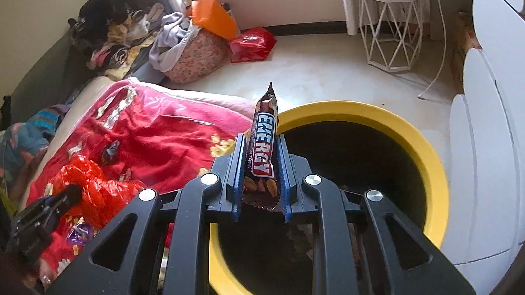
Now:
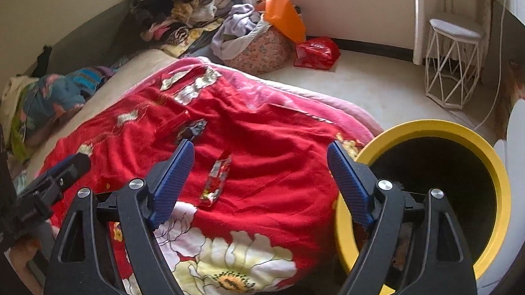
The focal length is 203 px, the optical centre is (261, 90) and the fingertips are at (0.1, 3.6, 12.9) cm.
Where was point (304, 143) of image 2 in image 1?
[181, 149]
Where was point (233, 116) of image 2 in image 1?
[133, 133]
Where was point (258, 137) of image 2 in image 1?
[150, 149]
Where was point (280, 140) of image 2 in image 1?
[163, 149]
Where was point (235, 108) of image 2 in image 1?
[135, 125]
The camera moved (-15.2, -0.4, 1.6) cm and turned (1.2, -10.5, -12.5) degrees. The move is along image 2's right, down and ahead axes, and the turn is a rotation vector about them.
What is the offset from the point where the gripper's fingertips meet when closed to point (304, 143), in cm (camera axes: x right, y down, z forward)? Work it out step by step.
Match in image 1: (181, 149)
Lens distortion: too large to triangulate
Depth ≈ 29.1 cm
Right of the camera ≈ 6.5 cm
Down from the camera ≈ 7.8 cm
From the fingertips = (right, down, depth) - fingertips = (6.5, 7.8, 29.1) - (0.1, 3.6, 12.9) = (6.4, 4.2, 16.2) cm
If I closed now, would that point be between the fingertips? no
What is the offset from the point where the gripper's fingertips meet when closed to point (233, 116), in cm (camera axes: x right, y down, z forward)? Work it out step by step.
Match in image 1: (133, 133)
Lens distortion: too large to triangulate
Depth ≈ 37.1 cm
Right of the camera ≈ -5.2 cm
Down from the camera ≈ 4.9 cm
From the fingertips = (right, down, depth) - fingertips = (-5.2, 4.9, 37.1) - (0.1, 3.6, 12.9) = (-5.3, 1.3, 24.2) cm
If I closed now, would that point be between the fingertips? no
